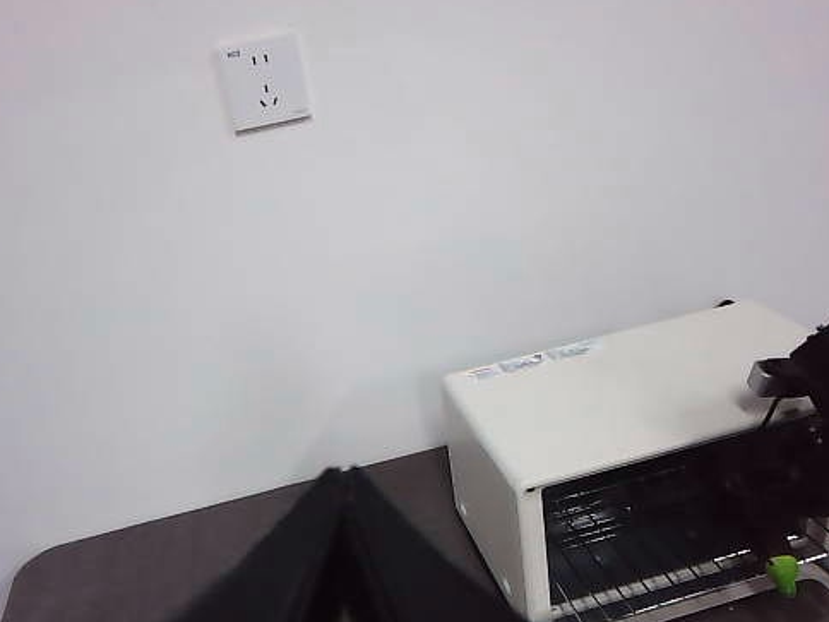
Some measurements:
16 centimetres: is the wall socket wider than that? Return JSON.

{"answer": false}

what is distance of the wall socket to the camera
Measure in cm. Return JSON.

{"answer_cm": 82.6}

